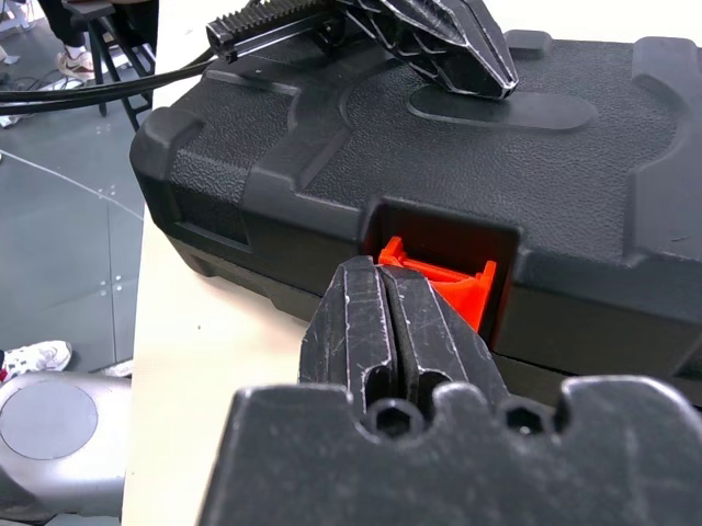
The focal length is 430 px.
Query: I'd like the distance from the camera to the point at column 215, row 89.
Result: 0.17 meters
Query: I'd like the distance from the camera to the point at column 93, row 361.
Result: 1.01 meters
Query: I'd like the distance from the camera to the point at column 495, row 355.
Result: 0.11 meters
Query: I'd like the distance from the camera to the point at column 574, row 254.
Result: 0.10 meters
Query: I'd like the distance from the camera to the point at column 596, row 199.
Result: 0.11 meters
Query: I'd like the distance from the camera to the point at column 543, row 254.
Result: 0.10 meters
